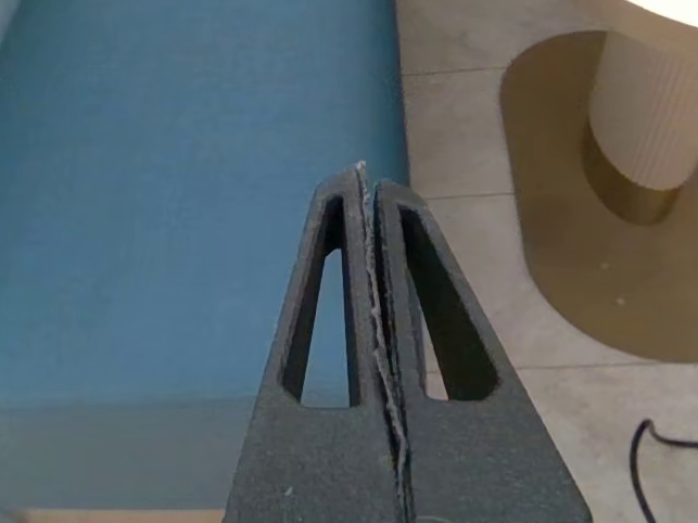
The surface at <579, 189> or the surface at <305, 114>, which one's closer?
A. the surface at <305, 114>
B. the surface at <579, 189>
A
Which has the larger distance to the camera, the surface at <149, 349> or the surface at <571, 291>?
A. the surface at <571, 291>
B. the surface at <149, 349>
A
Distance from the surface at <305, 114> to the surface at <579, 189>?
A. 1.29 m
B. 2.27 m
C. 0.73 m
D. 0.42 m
C
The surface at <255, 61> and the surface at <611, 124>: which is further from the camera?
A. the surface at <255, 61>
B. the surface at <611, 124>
B
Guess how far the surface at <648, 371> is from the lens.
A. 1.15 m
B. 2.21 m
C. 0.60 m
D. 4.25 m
A
